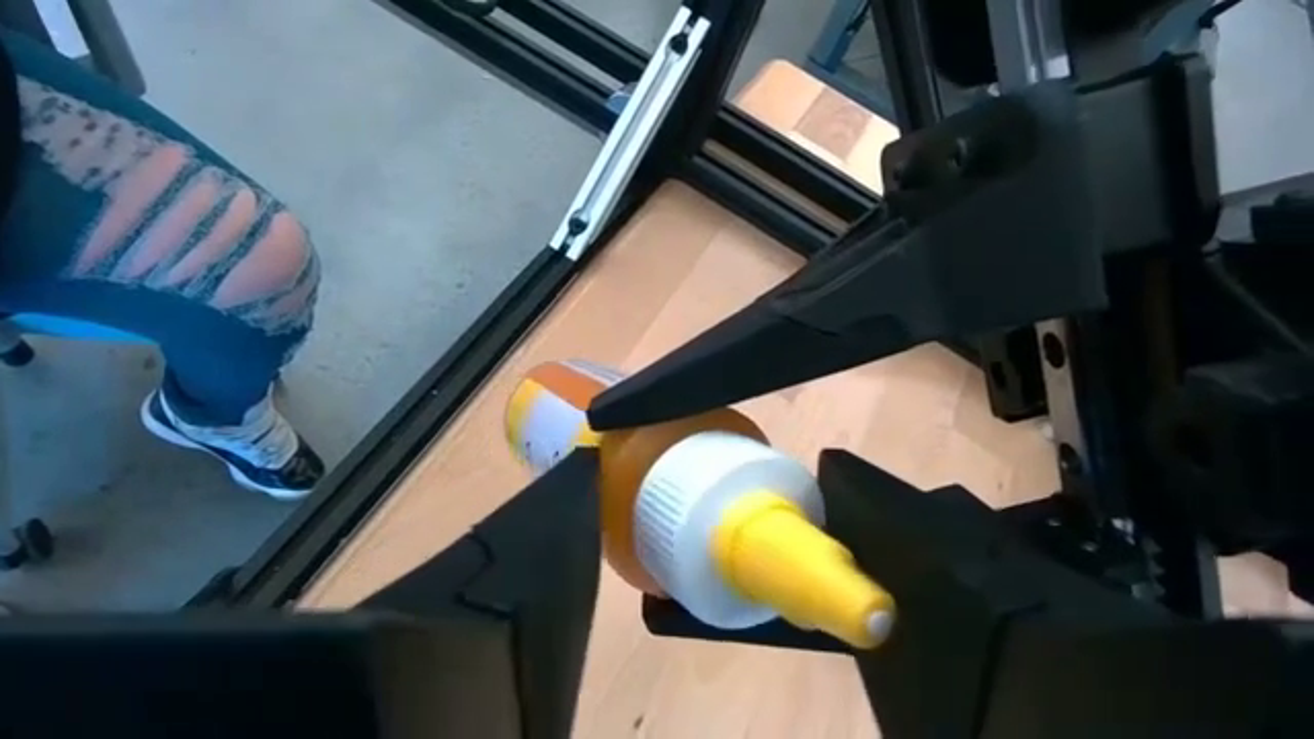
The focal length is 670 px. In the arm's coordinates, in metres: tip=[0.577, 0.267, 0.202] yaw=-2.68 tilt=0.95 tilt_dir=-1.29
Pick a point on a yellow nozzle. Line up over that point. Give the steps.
Yellow nozzle: pixel (797, 565)
Spot straight below the gripper: (718, 480)
Gap right in the image ≈ 0.005 m
Gap up in the image ≈ -0.018 m
Image right, in the arm's axes = (cos(yaw), sin(yaw)) = (cos(-2.68), sin(-2.68)) = (-0.895, -0.445)
Image up, in the arm's axes = (-sin(yaw), cos(yaw)) = (0.445, -0.895)
Move = gap right · image right + gap up · image up = 0.005 · (-0.895, -0.445) + (-0.018) · (0.445, -0.895) = (-0.012, 0.014) m
Goal = tip + move = (0.577, 0.267) + (-0.012, 0.014) = (0.565, 0.281) m
Distance to move = √((-0.012)² + 0.014²) = 0.018 m
Already lined up (within 0.02 m)? 0.018 < 0.02, so yes
